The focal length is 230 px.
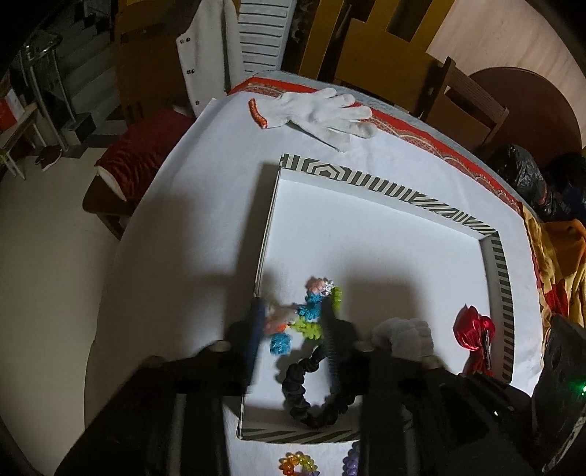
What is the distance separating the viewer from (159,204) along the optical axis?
0.621 ft

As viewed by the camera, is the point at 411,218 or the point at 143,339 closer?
the point at 143,339

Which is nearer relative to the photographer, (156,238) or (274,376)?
(274,376)

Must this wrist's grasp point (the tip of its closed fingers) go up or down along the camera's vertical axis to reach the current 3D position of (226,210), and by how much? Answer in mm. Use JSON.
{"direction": "up", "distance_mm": 67}

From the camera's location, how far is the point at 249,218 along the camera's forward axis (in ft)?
0.653

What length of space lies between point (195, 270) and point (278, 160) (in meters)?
0.146

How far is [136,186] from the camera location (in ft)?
1.735

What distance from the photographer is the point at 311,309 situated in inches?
6.58

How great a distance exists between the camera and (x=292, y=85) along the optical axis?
320 mm

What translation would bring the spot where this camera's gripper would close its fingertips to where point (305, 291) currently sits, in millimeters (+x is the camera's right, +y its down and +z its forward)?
(10, 2, 51)

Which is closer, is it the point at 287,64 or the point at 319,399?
the point at 319,399

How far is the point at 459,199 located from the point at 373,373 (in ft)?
1.174

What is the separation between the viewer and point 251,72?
706mm

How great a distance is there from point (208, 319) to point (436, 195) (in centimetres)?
33.1

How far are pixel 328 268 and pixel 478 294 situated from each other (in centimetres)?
22.8

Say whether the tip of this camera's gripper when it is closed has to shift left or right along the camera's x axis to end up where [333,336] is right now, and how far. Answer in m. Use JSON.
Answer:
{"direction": "right", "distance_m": 0.018}

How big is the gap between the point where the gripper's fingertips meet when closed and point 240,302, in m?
0.057

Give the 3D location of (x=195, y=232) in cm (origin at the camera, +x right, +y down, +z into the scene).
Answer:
(-8.6, -1.2, 18.3)

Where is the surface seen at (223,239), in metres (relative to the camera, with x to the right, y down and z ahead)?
(-0.060, -0.006, 0.186)

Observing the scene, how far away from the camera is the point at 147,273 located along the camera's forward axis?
16.0 cm

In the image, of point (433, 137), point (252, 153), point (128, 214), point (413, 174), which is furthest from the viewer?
point (128, 214)

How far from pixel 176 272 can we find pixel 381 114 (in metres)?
0.406

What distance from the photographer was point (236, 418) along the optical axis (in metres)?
0.130

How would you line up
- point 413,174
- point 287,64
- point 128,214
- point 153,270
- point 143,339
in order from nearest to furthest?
1. point 143,339
2. point 153,270
3. point 413,174
4. point 128,214
5. point 287,64

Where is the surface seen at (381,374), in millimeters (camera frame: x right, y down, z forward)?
(31, 46, 67)

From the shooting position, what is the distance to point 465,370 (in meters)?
0.175

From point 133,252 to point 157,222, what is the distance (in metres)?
0.036
